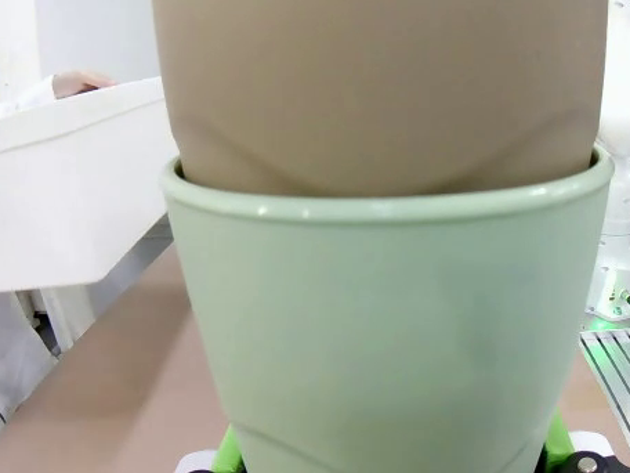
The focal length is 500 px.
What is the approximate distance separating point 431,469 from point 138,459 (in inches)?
15.38

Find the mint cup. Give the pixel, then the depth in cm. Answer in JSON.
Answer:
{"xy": [390, 351], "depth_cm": 6.5}

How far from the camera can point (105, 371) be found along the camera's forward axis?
0.521 meters

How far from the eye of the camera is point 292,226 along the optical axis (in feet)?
0.197

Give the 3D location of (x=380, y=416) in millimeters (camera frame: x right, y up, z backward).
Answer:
(10, -27, -70)

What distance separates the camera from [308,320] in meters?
0.065

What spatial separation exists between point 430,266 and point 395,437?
3.0cm

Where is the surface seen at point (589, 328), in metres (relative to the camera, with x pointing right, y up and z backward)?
(0.460, -0.154, -0.747)

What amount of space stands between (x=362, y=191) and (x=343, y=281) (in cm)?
1.1

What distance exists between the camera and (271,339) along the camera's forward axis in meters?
0.070

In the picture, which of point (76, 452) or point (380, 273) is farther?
point (76, 452)

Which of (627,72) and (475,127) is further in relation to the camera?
(627,72)

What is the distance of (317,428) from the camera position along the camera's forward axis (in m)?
0.075

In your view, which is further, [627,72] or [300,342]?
[627,72]

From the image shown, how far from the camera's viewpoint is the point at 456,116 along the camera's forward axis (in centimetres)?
5.6

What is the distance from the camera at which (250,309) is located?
6.9 centimetres

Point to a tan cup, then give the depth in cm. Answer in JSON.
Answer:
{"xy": [383, 40], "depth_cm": 5.2}

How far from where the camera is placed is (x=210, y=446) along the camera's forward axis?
0.405 m

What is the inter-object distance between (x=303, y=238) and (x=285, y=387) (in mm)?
26
